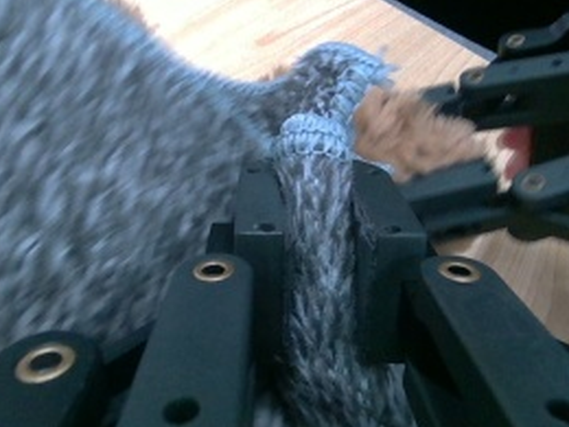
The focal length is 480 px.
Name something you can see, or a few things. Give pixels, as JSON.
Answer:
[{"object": "grey knitted garment", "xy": [25, 165]}]

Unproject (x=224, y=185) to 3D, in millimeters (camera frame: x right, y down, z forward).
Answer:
(-15, -7, 116)

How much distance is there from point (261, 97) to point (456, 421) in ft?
0.322

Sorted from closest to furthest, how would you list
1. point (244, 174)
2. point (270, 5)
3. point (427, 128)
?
point (244, 174) < point (427, 128) < point (270, 5)

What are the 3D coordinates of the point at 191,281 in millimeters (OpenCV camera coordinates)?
(-14, 10, 74)

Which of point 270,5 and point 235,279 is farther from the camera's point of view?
point 270,5

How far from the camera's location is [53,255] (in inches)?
3.81

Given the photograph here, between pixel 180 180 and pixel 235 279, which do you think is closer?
pixel 235 279

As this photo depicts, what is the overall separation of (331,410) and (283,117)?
0.253 ft

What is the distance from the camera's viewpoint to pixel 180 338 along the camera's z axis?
0.062 meters

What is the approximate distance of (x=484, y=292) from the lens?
0.234 feet

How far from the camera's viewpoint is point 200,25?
0.990ft

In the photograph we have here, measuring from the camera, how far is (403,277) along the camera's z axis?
0.276ft

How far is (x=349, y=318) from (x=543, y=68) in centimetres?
11.3

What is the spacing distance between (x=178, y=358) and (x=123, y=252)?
0.161 feet

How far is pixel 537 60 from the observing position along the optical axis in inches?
6.02

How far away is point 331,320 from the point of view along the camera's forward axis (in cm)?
8.9

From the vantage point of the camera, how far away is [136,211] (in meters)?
0.104
